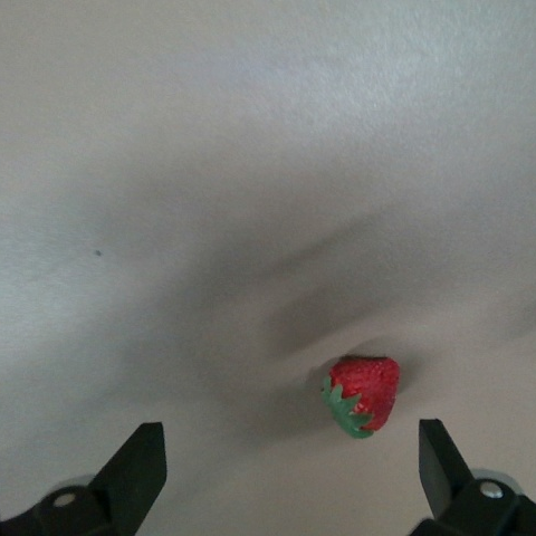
* **distance, fingertips to the strawberry @ column 359, row 384:** 0.032 m
